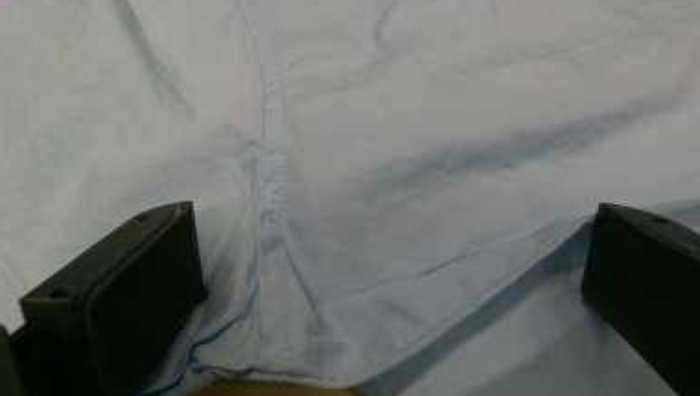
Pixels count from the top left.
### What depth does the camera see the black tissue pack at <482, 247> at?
no black tissue pack visible

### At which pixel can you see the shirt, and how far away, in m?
<408, 115>, 0.102 m

